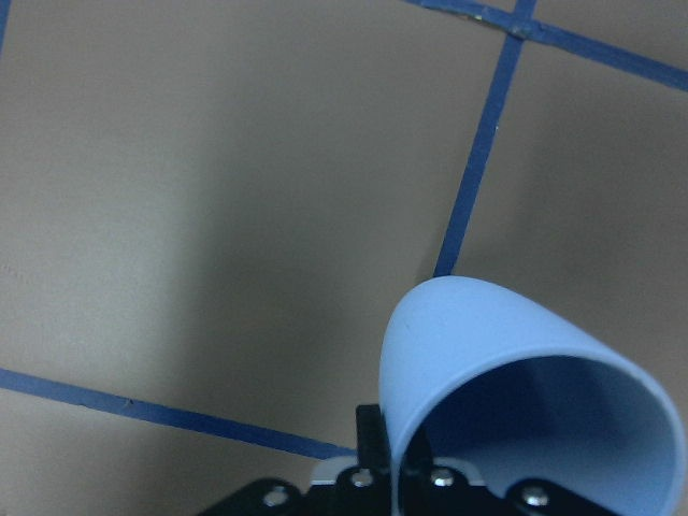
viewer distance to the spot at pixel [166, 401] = 25 cm
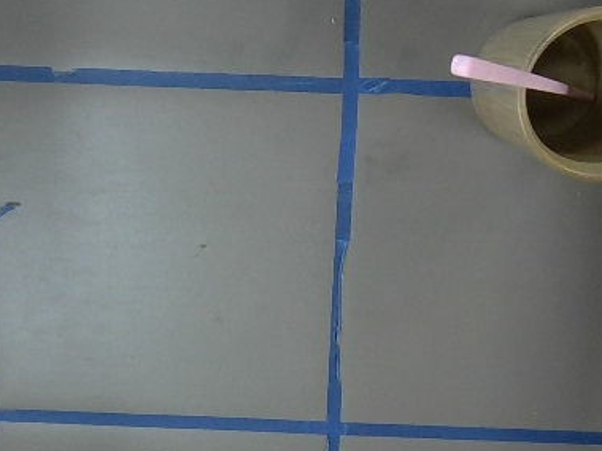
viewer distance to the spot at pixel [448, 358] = 51 cm
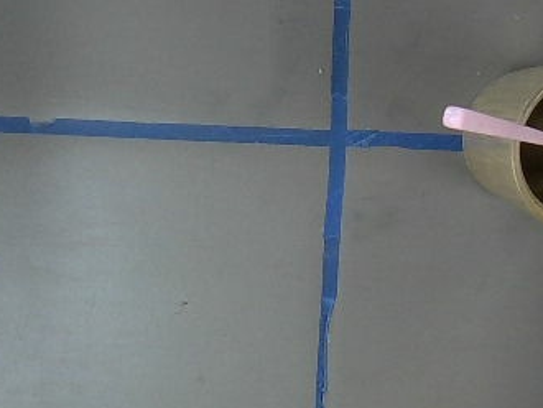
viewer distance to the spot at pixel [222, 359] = 50 cm
